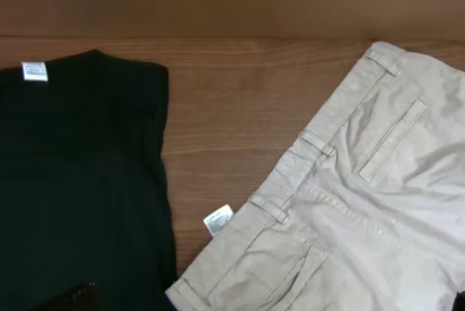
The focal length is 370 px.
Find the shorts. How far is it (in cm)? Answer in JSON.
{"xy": [431, 197], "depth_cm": 47.0}
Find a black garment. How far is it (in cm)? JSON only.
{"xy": [47, 222], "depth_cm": 43.3}
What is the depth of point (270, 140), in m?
0.488
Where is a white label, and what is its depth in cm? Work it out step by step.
Location: (216, 219)
Endpoints: (207, 228), (231, 210)
Size in pixels = √((231 − 207)² + (228 − 210)²) = 30 px
Physical size ≈ 3.7 cm
Depth = focal length × physical size ÷ size in pixels = 370 × 3.7 ÷ 30 = 45.6 cm
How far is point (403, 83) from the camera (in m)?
0.508
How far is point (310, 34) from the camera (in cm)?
51.4
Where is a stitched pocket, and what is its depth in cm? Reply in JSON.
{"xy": [396, 132], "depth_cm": 49.1}
